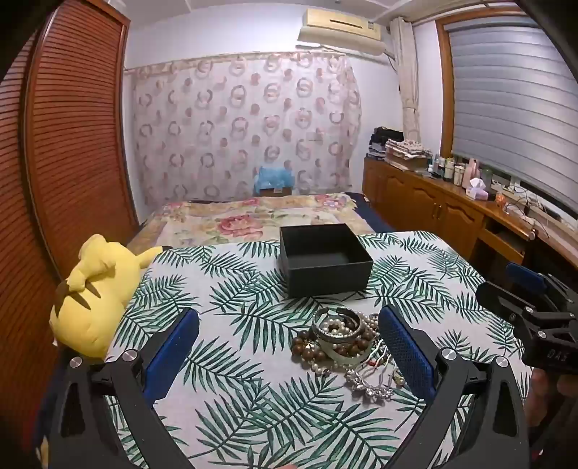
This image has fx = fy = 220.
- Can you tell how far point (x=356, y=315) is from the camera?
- Roughly 260 millimetres.
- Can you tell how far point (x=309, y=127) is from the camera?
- Roughly 1946 millimetres.
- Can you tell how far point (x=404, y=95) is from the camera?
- Roughly 1605 millimetres.
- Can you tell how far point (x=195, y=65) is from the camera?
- Roughly 1433 millimetres.
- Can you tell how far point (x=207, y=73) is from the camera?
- Roughly 1501 millimetres.
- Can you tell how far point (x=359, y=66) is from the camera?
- Roughly 1665 millimetres.
